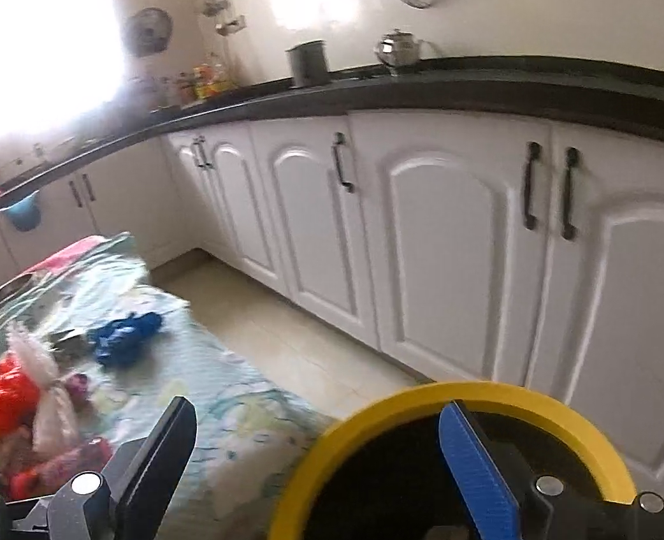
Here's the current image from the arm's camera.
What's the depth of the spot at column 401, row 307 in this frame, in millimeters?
I'd say 845 millimeters.

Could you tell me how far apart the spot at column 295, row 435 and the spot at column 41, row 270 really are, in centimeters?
About 66 centimeters.

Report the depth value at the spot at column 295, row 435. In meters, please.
Close to 0.27 meters.

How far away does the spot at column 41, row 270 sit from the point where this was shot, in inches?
Its depth is about 24 inches.

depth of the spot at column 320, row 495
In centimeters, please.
Roughly 27 centimeters.

